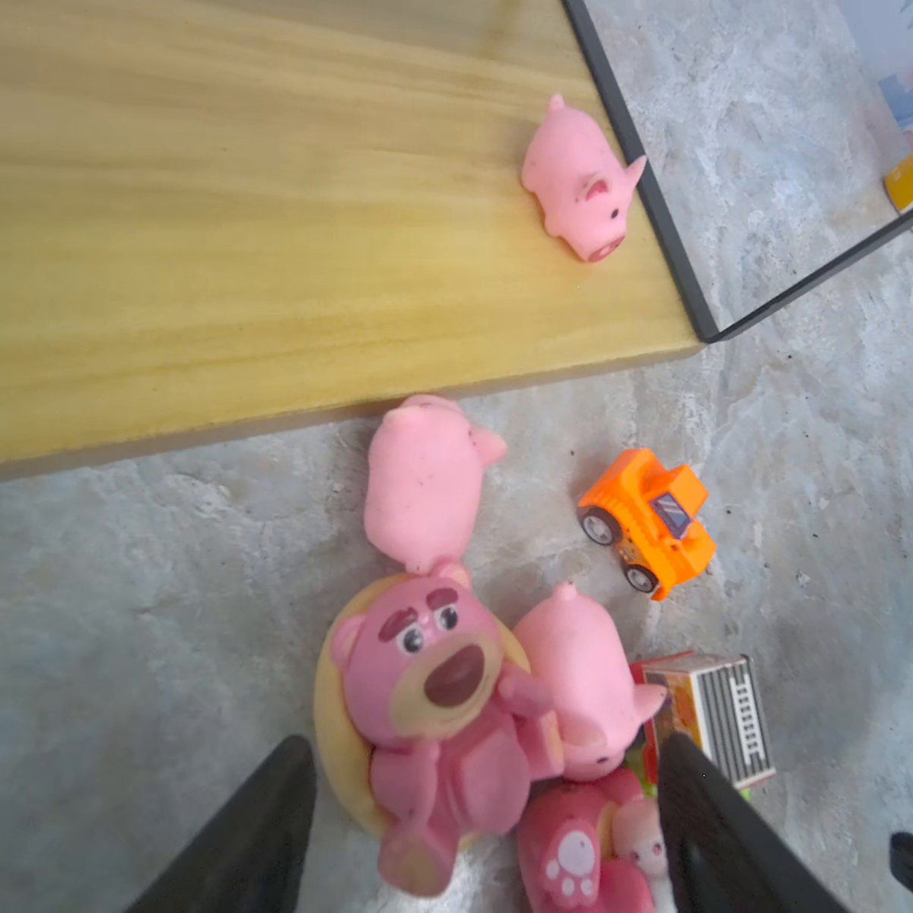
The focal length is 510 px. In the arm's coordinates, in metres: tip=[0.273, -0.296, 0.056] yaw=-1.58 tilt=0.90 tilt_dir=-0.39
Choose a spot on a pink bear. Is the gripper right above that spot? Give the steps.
Pink bear: pixel (424, 679)
Where the gripper would land: (451, 752)
Gap right in the picture ≈ -0.007 m
Gap up in the picture ≈ 0.014 m
Picture right, in the arm's axes = (cos(yaw), sin(yaw)) = (cos(-1.58), sin(-1.58)) = (-0.009, -1.000)
Picture up, in the arm's axes = (-sin(yaw), cos(yaw)) = (1.000, -0.009)
Move = gap right × picture right + gap up × picture up = -0.007 × (-0.009, -1.000) + 0.014 × (1.000, -0.009) = (0.014, 0.007) m
Target = tip + move = (0.273, -0.296) + (0.014, 0.007) = (0.287, -0.289) m
Distance to move = √(0.014² + 0.007²) = 0.016 m
Lined up (within 0.02 m)? 0.016 < 0.02, so yes
